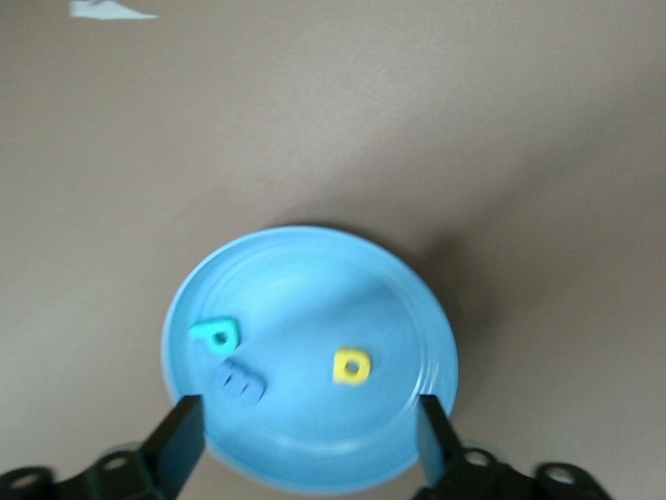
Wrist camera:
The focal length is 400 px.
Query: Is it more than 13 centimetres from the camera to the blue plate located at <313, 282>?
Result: yes
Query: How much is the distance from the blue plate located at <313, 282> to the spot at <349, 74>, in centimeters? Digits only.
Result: 13.2
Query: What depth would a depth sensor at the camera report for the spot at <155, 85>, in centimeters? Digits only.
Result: 25.5
